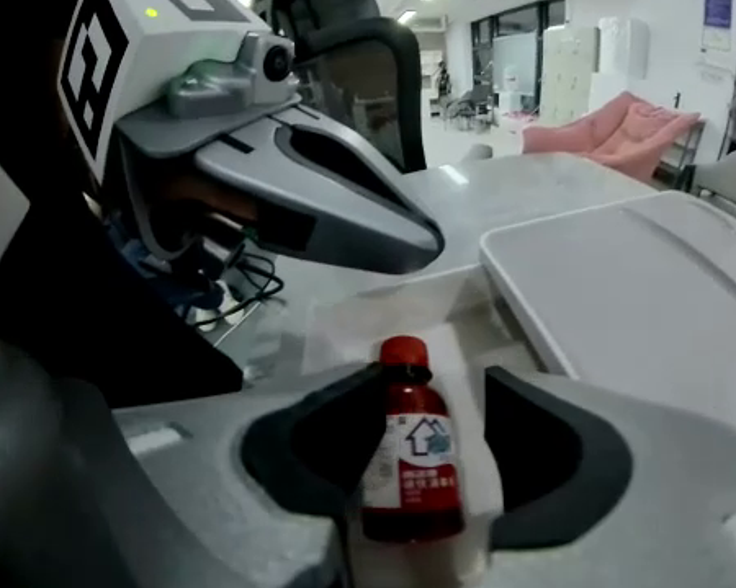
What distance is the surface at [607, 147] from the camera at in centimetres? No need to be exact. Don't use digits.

Seventy-three centimetres

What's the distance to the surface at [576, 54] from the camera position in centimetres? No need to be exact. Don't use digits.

One hundred twenty-nine centimetres

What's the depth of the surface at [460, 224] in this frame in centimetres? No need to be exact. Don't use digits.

Thirty-one centimetres

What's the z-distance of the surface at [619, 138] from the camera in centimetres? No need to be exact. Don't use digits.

Sixty-seven centimetres

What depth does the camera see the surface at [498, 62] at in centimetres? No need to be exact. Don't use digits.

Three hundred two centimetres

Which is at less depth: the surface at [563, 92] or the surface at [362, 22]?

The surface at [362, 22]

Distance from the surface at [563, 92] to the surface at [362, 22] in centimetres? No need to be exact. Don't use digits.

Three hundred forty-nine centimetres

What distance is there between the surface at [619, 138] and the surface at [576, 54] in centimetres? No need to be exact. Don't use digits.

Two hundred twenty-six centimetres

